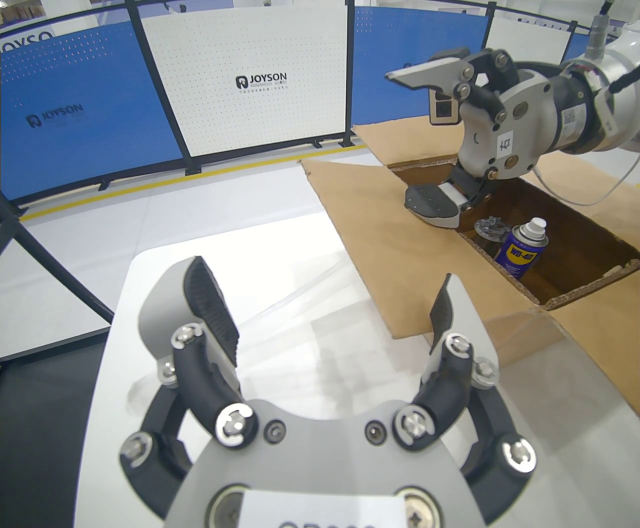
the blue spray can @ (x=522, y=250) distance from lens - 297 millimeters
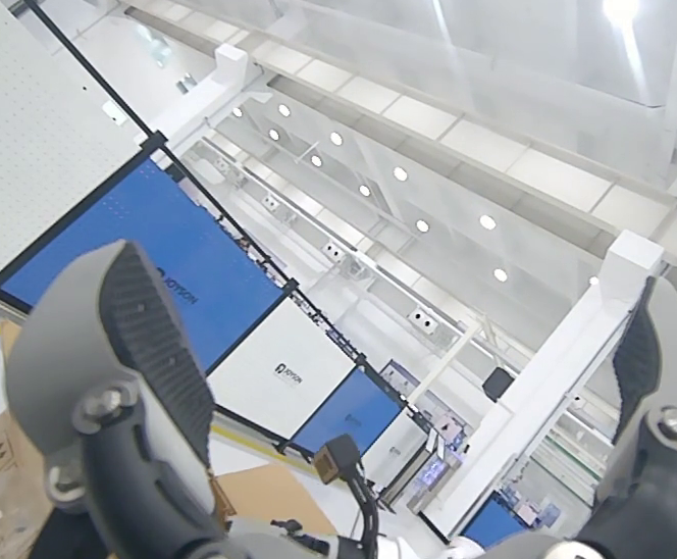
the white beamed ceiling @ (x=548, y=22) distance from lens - 7910 millimeters
